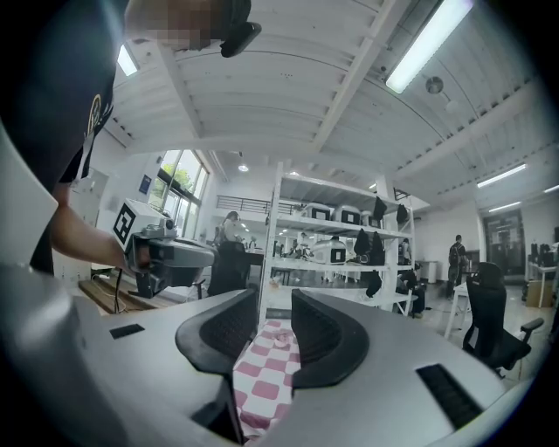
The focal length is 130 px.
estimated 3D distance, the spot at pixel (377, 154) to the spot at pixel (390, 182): 60.5 centimeters
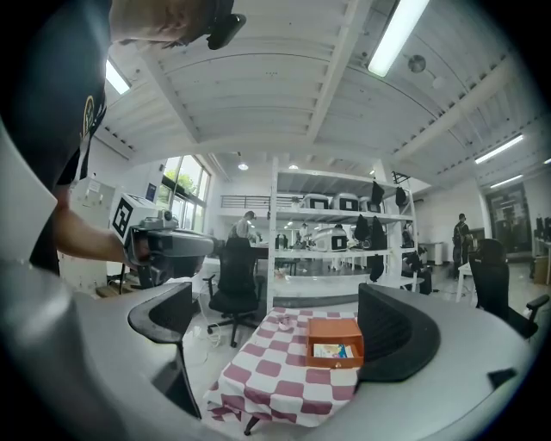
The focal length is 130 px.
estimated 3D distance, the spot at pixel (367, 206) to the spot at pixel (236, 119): 215.9 centimeters
